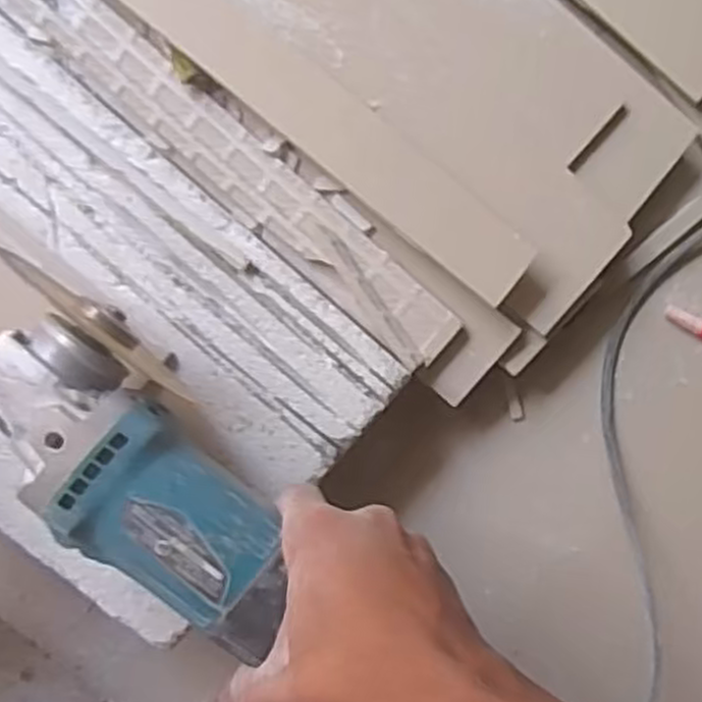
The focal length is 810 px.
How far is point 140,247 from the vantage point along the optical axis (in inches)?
17.26

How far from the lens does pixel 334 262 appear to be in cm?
44.6

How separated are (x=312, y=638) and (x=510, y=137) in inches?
11.66

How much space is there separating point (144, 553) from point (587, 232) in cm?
28.7

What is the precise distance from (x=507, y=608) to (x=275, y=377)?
0.209m

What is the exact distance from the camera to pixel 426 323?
0.446 m

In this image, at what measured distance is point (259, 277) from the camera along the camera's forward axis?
43.3cm

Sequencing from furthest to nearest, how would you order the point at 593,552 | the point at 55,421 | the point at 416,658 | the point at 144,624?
the point at 593,552 > the point at 144,624 > the point at 55,421 > the point at 416,658

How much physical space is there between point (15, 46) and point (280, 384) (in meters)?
0.204

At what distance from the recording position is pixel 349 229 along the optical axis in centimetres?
45.0

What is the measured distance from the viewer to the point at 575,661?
18.68 inches

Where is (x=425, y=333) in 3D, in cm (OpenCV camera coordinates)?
(4.2, -0.9, 44.6)

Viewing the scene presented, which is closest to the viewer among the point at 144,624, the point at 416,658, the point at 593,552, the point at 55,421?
the point at 416,658

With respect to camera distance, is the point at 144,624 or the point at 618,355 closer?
the point at 144,624

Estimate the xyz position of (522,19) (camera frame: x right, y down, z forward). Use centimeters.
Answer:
(9.7, -18.1, 46.6)

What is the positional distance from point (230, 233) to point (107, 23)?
127 mm

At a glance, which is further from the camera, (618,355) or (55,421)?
(618,355)

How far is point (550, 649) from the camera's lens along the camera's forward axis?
479 millimetres

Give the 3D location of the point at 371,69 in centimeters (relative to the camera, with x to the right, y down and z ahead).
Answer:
(1.4, -14.8, 46.0)

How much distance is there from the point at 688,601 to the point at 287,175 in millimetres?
351

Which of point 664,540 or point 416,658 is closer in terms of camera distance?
point 416,658

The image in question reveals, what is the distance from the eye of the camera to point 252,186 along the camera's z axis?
45.5 centimetres

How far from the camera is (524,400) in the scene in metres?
0.489
